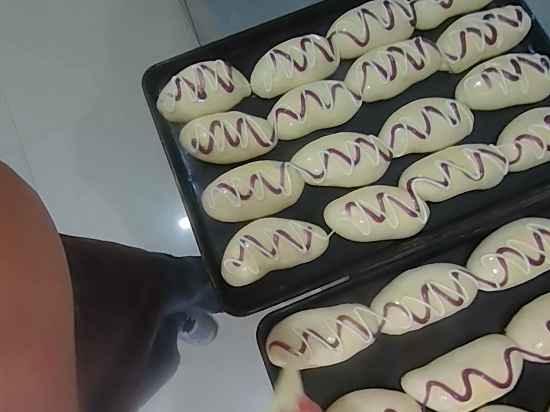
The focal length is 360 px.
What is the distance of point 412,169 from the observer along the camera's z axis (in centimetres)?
51.2

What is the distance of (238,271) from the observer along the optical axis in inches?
18.95

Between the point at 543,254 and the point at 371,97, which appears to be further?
the point at 371,97

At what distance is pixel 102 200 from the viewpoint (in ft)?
6.366

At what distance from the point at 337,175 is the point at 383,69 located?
17.3 centimetres

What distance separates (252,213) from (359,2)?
37.5 centimetres

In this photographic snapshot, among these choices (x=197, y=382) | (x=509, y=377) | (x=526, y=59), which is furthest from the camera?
(x=197, y=382)

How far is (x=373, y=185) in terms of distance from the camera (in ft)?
1.679

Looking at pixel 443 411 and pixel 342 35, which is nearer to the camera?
pixel 443 411

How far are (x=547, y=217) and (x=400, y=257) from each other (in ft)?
0.709

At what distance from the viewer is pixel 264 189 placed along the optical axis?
0.490 meters

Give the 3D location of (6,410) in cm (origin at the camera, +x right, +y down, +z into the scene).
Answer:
(-12.3, 9.4, 16.4)

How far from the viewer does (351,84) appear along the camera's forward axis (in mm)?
538

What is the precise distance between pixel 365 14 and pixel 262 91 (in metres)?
0.189

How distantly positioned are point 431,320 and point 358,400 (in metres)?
0.138

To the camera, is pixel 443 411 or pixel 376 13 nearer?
pixel 443 411

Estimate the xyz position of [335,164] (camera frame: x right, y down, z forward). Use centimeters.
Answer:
(8.4, -5.8, 49.2)

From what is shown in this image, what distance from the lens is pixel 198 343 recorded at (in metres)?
1.216

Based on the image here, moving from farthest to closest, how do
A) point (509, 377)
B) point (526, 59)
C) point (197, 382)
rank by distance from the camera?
point (197, 382) > point (526, 59) > point (509, 377)

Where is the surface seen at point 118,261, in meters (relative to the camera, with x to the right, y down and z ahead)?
(-0.263, 0.094, 0.600)

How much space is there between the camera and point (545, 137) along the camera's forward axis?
0.490 metres

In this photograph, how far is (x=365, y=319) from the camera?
0.461 m
